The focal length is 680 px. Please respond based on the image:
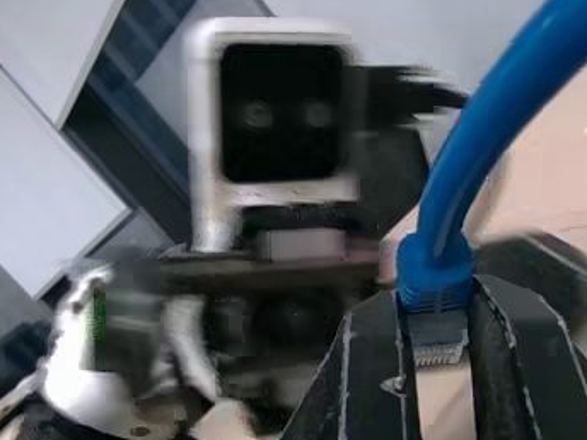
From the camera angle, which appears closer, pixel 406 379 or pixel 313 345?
pixel 406 379

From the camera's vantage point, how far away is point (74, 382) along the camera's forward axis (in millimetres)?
261

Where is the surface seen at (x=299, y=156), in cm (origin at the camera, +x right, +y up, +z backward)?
(0.2, 1.8, -19.3)

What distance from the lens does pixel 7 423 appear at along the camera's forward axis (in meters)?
0.287

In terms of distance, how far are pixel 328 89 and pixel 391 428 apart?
0.140m

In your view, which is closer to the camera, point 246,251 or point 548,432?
point 548,432

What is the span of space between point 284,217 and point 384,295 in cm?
9.8

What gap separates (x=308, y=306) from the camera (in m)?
0.173

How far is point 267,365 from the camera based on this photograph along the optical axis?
175mm

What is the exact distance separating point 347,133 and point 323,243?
0.119 ft

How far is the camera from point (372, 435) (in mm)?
62

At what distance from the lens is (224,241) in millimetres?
192

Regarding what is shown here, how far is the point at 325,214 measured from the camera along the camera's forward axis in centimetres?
18.8

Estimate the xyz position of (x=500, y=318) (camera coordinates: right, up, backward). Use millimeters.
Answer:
(25, -12, -78)

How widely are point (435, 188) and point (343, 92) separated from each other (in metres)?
0.123

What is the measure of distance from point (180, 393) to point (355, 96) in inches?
4.62

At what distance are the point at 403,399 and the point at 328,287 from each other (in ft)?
0.350

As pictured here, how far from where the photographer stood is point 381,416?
0.211ft

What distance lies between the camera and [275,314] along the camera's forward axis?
0.173 m

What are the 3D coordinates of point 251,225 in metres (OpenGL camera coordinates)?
(-0.011, -0.002, -0.187)

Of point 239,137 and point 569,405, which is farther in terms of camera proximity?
point 239,137
